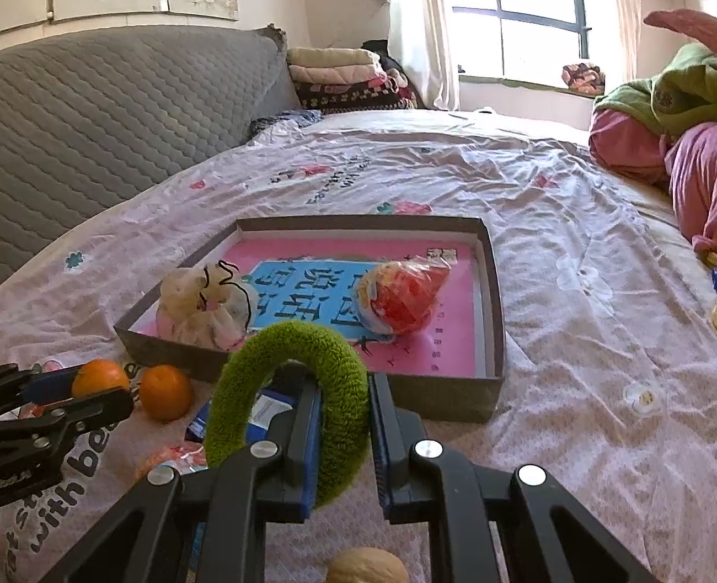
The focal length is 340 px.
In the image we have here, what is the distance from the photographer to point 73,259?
42.9 cm

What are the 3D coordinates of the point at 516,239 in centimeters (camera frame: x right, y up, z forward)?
(18.6, 6.2, 36.5)

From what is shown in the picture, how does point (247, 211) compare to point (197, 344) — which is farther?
point (247, 211)

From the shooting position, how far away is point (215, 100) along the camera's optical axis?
106.0 centimetres

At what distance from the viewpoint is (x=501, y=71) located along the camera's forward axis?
2.558 m

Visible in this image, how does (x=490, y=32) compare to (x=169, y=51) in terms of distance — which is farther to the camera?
(x=490, y=32)

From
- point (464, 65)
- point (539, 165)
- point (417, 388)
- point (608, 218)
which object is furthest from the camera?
point (464, 65)

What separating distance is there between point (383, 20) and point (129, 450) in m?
2.940

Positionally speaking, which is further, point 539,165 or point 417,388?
point 539,165

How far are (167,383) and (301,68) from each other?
1.938 meters

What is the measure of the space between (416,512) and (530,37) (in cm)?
372.9

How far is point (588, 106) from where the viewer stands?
6.623 feet

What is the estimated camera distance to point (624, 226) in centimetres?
34.3

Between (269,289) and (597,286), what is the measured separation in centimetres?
32.6

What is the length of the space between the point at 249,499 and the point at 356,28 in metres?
2.982

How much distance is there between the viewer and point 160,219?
507 millimetres

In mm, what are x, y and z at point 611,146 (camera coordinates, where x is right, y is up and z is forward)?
(636, 364, 614)

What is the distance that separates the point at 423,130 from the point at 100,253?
990 millimetres

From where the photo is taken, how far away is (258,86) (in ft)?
4.263

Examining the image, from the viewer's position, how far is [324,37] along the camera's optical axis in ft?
7.228

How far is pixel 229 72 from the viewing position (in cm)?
111.6

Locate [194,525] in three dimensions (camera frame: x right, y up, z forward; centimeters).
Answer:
(-3.9, -5.6, 6.0)

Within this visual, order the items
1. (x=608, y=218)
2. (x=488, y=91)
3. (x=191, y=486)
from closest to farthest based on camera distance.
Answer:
1. (x=191, y=486)
2. (x=608, y=218)
3. (x=488, y=91)
